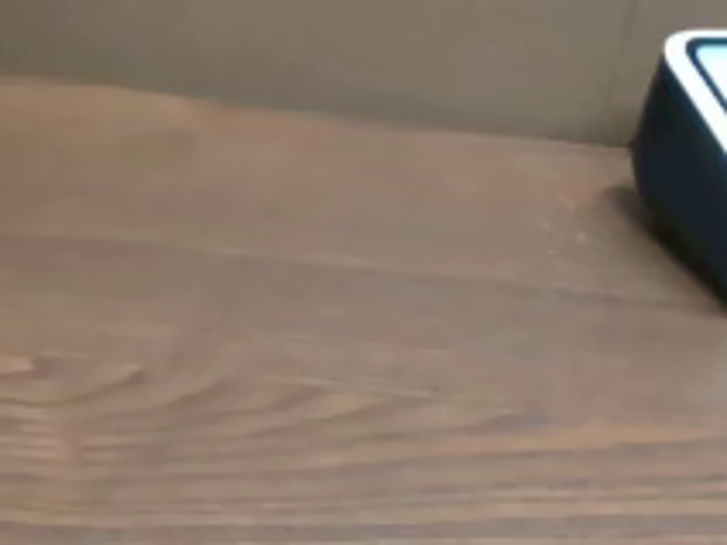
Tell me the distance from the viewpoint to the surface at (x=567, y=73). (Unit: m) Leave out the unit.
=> 0.622
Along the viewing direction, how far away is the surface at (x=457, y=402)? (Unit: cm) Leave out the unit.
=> 41.1
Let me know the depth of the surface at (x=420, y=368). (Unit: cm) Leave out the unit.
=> 42.5
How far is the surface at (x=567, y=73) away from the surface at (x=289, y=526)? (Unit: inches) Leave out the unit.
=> 14.3
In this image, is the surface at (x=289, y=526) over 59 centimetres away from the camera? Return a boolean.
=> false
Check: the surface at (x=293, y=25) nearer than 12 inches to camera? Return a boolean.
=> false
